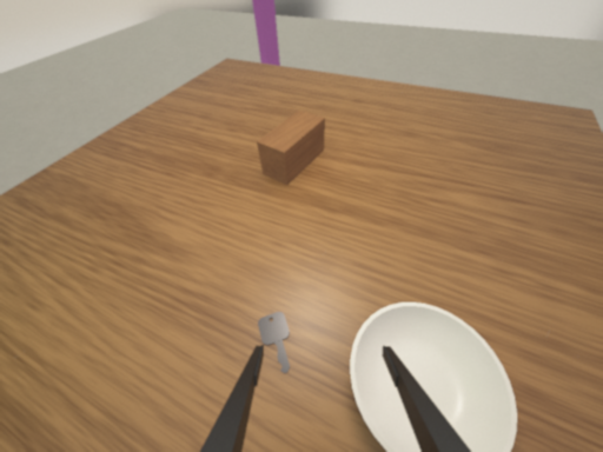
### Which is closer: the bowl at (442, 373), the block at (291, 146)?
(A) the block (B) the bowl
B

### Along the optical axis, what's the offset from the surface at (296, 227) to the surface at (70, 135)?
(A) 284.8 cm (B) 176.4 cm
B

### Check if the surface at (256, 186) is closer to camera than the surface at (481, 320).
(A) No (B) Yes
A

### Determine the distance from the surface at (173, 197) to the key at (276, 336).
(A) 4.4 cm (B) 23.3 cm (C) 7.7 cm (D) 13.4 cm
B

### the camera and the key at (276, 336) less than 40 cm apart?
(A) Yes (B) No
A

